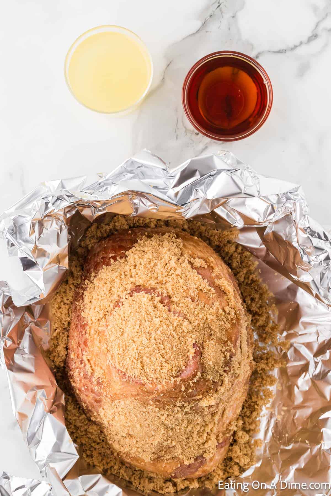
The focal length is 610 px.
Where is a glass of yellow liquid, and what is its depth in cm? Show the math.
Pixel: (109, 69)
Edges: (81, 34), (137, 106)
Span in the image = √((137 − 81)² + (106 − 34)²) = 91 px
Real span ≈ 9.3 cm
Distance = focal length × real span / span in the image = 610 × 9.3 / 91 = 62.3 cm
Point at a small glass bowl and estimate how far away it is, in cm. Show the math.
Pixel: (222, 63)
Edges: (216, 52), (236, 140)
Span in the image = √((236 − 216)² + (140 − 52)²) = 90 px
Real span ≈ 9.1 cm
Distance = focal length × real span / span in the image = 610 × 9.1 / 90 = 61.7 cm
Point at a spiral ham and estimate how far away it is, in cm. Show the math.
Pixel: (160, 349)
Edges: (142, 228), (179, 476)
Span in the image = √((179 − 142)² + (476 − 228)²) = 251 px
Real span ≈ 22.5 cm
Distance = focal length × real span / span in the image = 610 × 22.5 / 251 = 54.7 cm
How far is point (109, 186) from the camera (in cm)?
55.1
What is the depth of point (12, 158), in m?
0.646
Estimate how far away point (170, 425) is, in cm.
54.1
